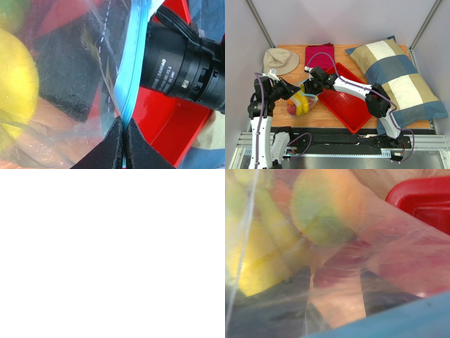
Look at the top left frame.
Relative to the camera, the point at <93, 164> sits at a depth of 8.6cm.
